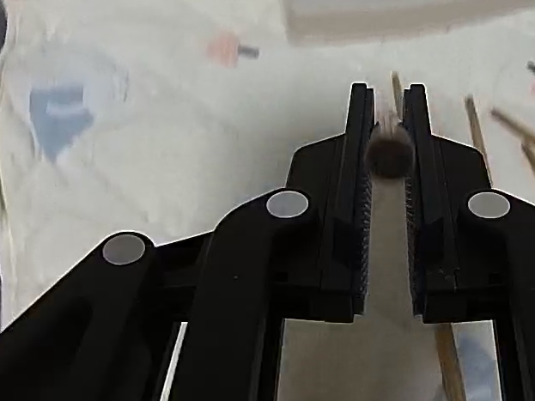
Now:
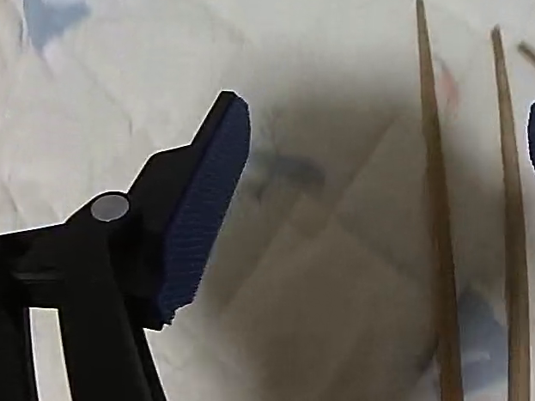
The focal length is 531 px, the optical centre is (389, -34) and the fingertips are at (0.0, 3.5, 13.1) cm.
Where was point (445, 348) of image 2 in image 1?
[450, 388]
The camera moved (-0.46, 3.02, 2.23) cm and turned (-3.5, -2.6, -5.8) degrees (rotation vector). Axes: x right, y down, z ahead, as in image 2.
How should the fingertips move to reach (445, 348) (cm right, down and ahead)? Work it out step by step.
Same point in image 1: (450, 388)
Lens distortion: too large to triangulate
Depth: about 16.1 cm
Right of the camera: about 2.1 cm
Down from the camera: about 14.4 cm
From the fingertips = (right, down, depth) - fingertips = (2.1, 14.4, 16.1) - (0.0, 3.5, 13.1) = (2.1, 10.9, 3.0) cm
Would the fingertips close on that exact spot? no
